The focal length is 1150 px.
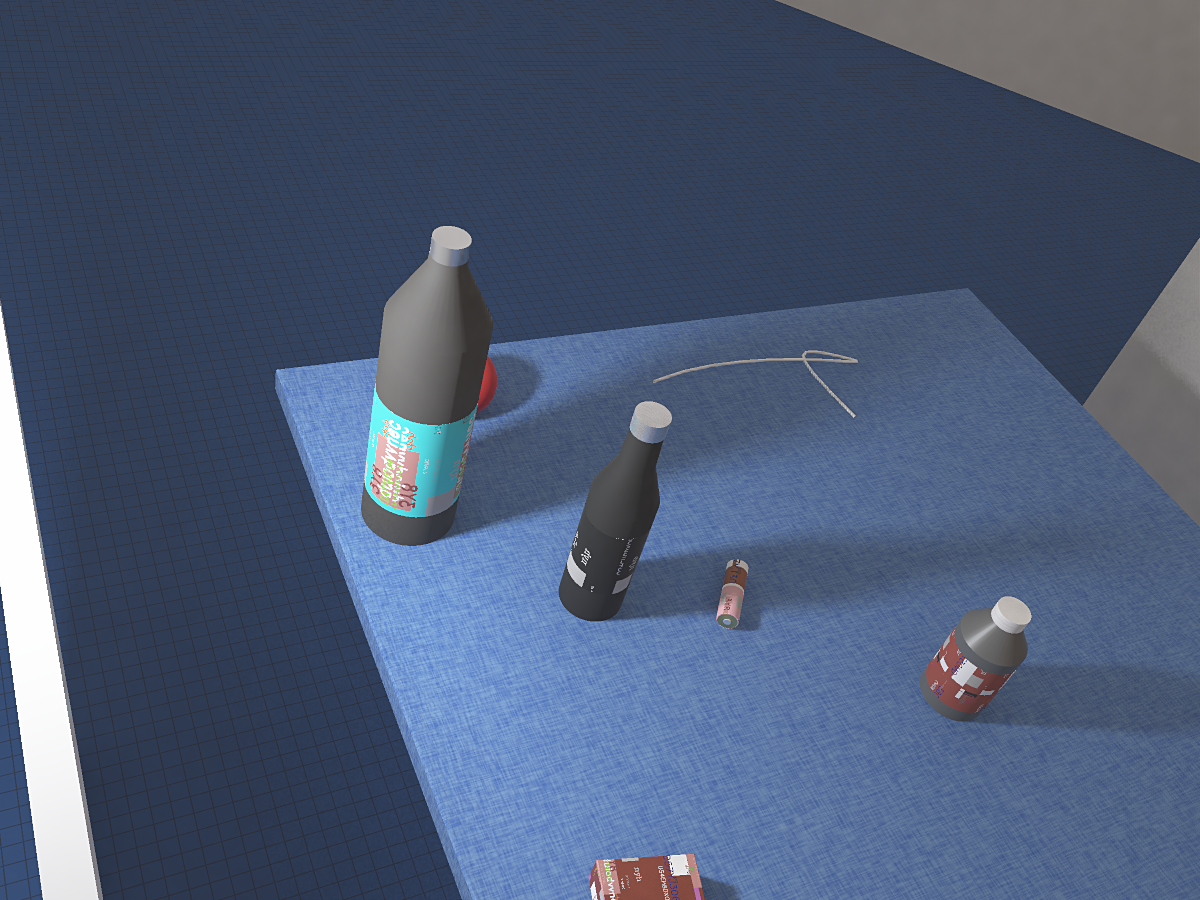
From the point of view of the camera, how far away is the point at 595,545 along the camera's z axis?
3.183 feet

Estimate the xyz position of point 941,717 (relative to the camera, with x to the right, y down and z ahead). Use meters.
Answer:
(0.312, 0.244, 1.047)

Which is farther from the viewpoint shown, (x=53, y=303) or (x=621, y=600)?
(x=53, y=303)

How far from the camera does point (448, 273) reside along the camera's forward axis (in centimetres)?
87.3

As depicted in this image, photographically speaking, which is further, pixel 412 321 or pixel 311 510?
pixel 311 510

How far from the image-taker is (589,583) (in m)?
1.001

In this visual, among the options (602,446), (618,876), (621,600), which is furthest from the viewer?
(602,446)

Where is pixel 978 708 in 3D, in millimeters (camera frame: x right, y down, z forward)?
(342, 233, 1035)

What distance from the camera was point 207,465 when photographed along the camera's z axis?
190.5 cm

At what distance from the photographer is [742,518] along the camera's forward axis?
117.2 centimetres

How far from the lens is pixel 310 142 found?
265.9 cm

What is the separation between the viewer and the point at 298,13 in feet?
10.137

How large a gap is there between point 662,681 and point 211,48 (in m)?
2.436

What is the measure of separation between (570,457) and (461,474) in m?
0.181

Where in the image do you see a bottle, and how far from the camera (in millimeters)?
(426, 395), 922 millimeters

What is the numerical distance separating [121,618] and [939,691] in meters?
1.183

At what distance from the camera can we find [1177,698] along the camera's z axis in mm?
1129

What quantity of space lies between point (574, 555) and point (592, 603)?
0.050 meters
